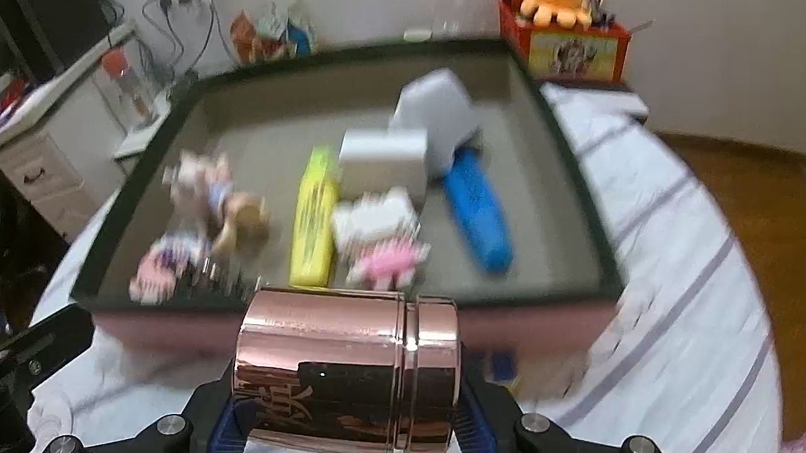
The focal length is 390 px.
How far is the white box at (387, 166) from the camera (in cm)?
23.0
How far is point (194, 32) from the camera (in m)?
1.018
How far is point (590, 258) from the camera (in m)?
0.155
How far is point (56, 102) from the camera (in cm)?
74.4
